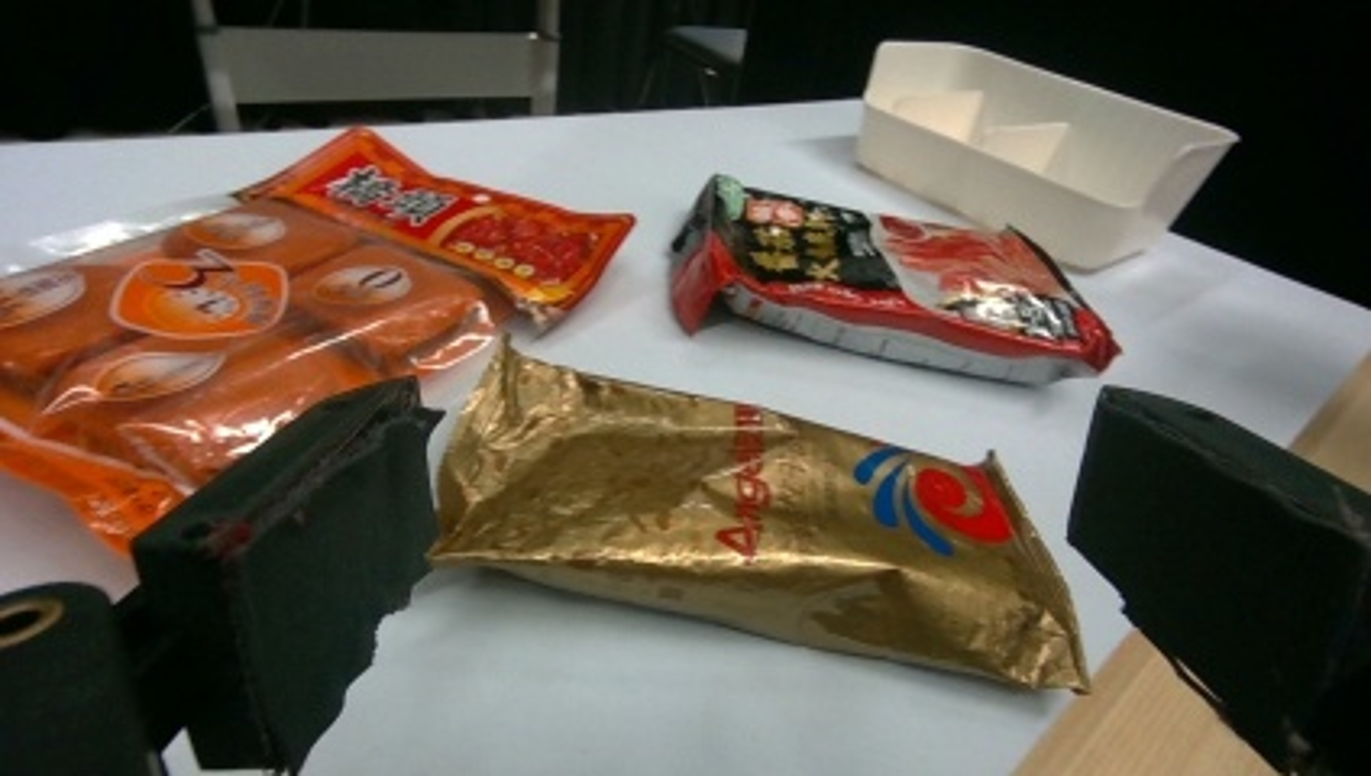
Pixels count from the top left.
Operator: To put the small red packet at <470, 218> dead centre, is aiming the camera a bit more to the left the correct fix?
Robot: yes
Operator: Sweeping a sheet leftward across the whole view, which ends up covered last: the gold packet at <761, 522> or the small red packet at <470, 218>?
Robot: the small red packet
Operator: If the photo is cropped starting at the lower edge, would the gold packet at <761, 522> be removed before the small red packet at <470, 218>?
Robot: yes
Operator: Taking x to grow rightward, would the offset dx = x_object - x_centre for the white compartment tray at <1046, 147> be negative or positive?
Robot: positive
